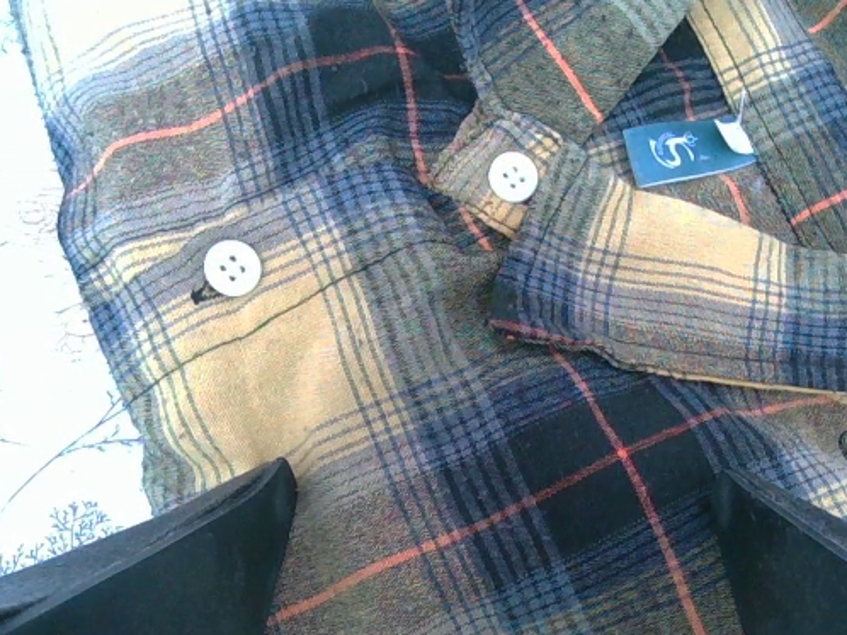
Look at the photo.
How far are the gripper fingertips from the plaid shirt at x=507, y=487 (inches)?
0.3
